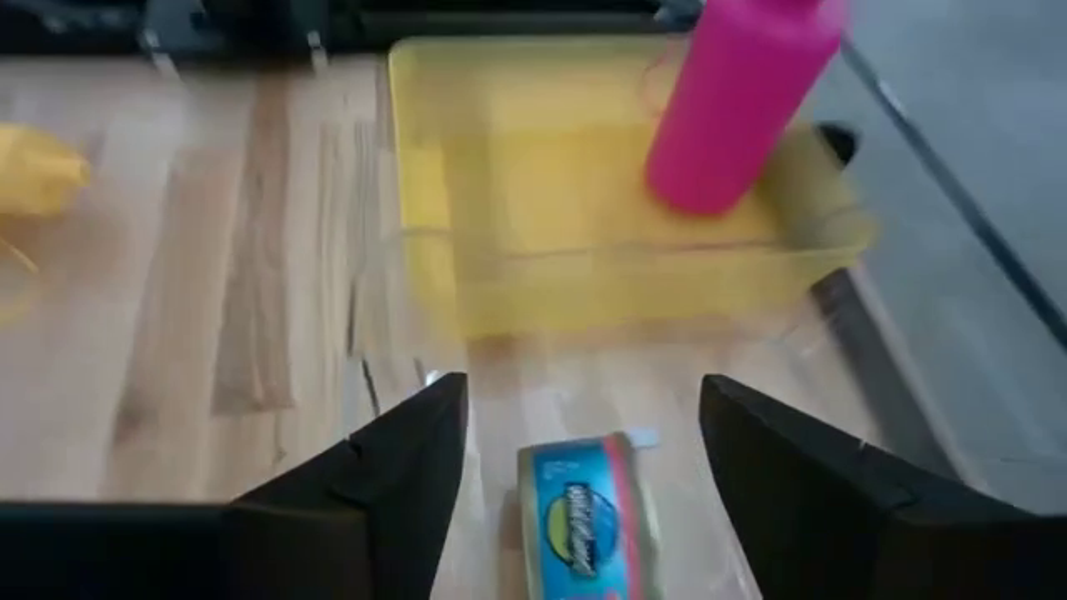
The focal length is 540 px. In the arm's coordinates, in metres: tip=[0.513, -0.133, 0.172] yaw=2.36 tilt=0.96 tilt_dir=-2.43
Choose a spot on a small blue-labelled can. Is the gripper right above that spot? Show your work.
Small blue-labelled can: at (581, 534)
Where the gripper would land: (533, 509)
Error right in the image ≈ 0.016 m
Error up in the image ≈ -0.009 m
Image right, in the arm's axes = (cos(yaw), sin(yaw)) = (cos(2.36), sin(2.36)) = (-0.710, 0.704)
Image up, in the arm's axes = (-sin(yaw), cos(yaw)) = (-0.704, -0.710)
Move = error right × image right + error up × image up = 0.016 × (-0.710, 0.704) + (-0.009) × (-0.704, -0.710) = (-0.005, 0.018) m
New position = tip + move = (0.513, -0.133) + (-0.005, 0.018) = (0.508, -0.115) m
Length of the move = √((-0.005)² + 0.018²) = 0.019 m
Lined up (within 0.02 m)? 0.019 < 0.02, so yes
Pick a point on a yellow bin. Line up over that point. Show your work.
Yellow bin: at (582, 287)
Where the gripper would land: (533, 509)
Error right in the image ≈ 0.027 m
Error up in the image ≈ 0.117 m
Image right, in the arm's axes = (cos(yaw), sin(yaw)) = (cos(2.36), sin(2.36)) = (-0.710, 0.704)
Image up, in the arm's axes = (-sin(yaw), cos(yaw)) = (-0.704, -0.710)
Move = error right × image right + error up × image up = 0.027 × (-0.710, 0.704) + 0.117 × (-0.704, -0.710) = (-0.102, -0.064) m
New position = tip + move = (0.513, -0.133) + (-0.102, -0.064) = (0.411, -0.197) m
Length of the move = √((-0.102)² + (-0.064)²) = 0.120 m
Lined up to begin with (within 0.02 m)? 0.120 ≥ 0.02, so no
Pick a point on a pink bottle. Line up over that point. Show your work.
Pink bottle: at (732, 100)
Where the gripper would land: (533, 509)
Error right in the image ≈ 0.106 m
Error up in the image ≈ 0.212 m
Image right, in the arm's axes = (cos(yaw), sin(yaw)) = (cos(2.36), sin(2.36)) = (-0.710, 0.704)
Image up, in the arm's axes = (-sin(yaw), cos(yaw)) = (-0.704, -0.710)
Move = error right × image right + error up × image up = 0.106 × (-0.710, 0.704) + 0.212 × (-0.704, -0.710) = (-0.225, -0.076) m
New position = tip + move = (0.513, -0.133) + (-0.225, -0.076) = (0.288, -0.209) m
Length of the move = √((-0.225)² + (-0.076)²) = 0.237 m
Lined up to begin with (within 0.02 m)? 0.237 ≥ 0.02, so no
